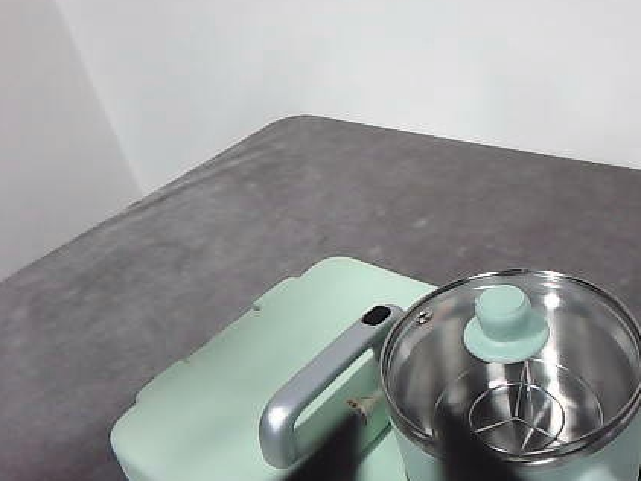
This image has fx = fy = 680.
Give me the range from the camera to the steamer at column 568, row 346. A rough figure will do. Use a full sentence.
The estimated depth of the steamer at column 568, row 346 from the camera is 16 in.
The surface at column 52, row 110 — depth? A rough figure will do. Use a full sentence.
From the look of it, the surface at column 52, row 110 is 61 in from the camera.
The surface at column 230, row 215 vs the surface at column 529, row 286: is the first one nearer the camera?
no
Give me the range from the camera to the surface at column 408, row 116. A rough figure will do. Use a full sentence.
The camera depth at the surface at column 408, row 116 is 40 in.
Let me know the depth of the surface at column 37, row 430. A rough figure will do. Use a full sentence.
The depth of the surface at column 37, row 430 is 26 in.
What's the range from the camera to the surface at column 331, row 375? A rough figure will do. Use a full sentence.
Along the camera's viewing axis, the surface at column 331, row 375 is 18 in out.
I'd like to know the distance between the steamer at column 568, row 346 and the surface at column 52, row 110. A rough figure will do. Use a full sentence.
distance from the steamer at column 568, row 346 to the surface at column 52, row 110 is roughly 55 in
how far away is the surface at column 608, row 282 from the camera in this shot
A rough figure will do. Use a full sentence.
The surface at column 608, row 282 is at a depth of 25 in.
